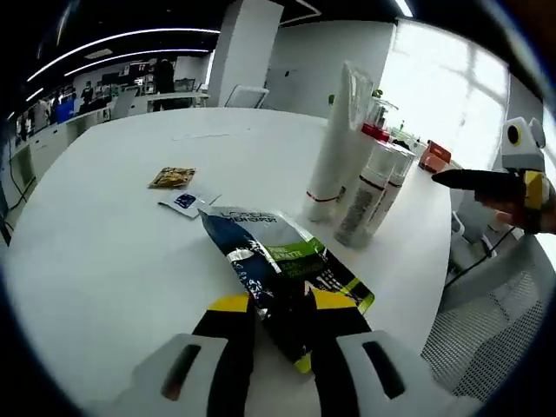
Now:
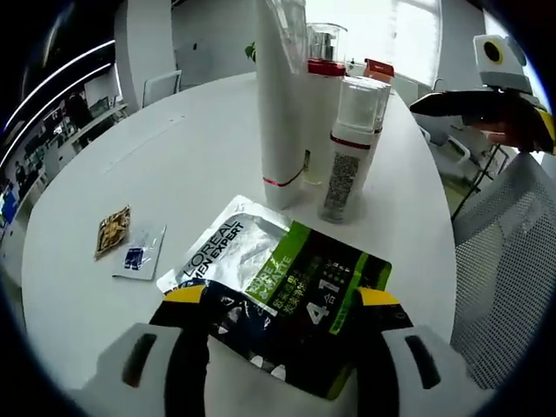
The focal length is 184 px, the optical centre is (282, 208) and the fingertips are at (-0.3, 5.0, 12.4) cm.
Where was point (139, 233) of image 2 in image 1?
[197, 189]
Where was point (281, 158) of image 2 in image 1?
[323, 183]
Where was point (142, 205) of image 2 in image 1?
[206, 173]
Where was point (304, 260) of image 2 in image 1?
[311, 257]
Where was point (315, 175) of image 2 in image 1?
[343, 209]
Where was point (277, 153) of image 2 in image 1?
[322, 176]
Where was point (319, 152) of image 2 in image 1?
[351, 191]
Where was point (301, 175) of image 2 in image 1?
[333, 202]
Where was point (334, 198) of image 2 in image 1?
[349, 222]
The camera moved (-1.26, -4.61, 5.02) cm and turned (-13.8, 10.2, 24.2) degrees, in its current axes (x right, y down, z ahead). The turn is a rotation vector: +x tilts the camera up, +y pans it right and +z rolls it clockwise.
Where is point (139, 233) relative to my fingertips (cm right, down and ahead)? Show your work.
Match in image 1: (197, 189)
Lens distortion: too large to triangulate
Estimated depth: about 15.4 cm
Right of the camera: about -15.6 cm
Down from the camera: about 2.8 cm
From the fingertips = (right, down, depth) - fingertips = (-15.6, 2.8, 15.4) - (-0.3, 5.0, 12.4) = (-15.3, -2.2, 3.0) cm
Would closing now pinch that exact spot? no
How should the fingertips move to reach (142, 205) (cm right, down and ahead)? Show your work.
Match in image 1: (206, 173)
Lens distortion: large, but it mostly cancels out here
Without the rotation = (206, 173) rotated by (13.8, -10.2, -24.2) degrees = (139, 168)
Disparity in y = 168 - 205 = -37 px
Pixels from centre = 168 - 208 = -40 px
Depth = (focal length * move down - pixels from centre * move ahead) / disparity = (184 * (-4.61) - (-40) * 5.02) / (-37) = (-848.24 - (-200.8)) / (-37) = -647.44 / (-37) = 17.5 cm
Right of the camera: about -16.9 cm
Down from the camera: about -0.3 cm
From the fingertips = (right, down, depth) - fingertips = (-16.9, -0.3, 17.5) - (-0.3, 5.0, 12.4) = (-16.6, -5.3, 5.1) cm
Would closing now pinch that exact spot? no
